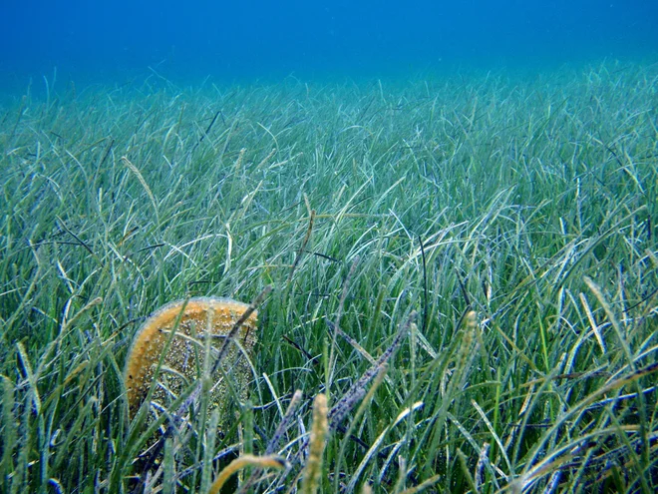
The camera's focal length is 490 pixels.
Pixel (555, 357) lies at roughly 56.9 cm from the camera.
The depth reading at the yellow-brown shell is 53.5 cm.
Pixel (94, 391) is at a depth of 50.9 cm.
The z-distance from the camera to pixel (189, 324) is 53.8 cm.
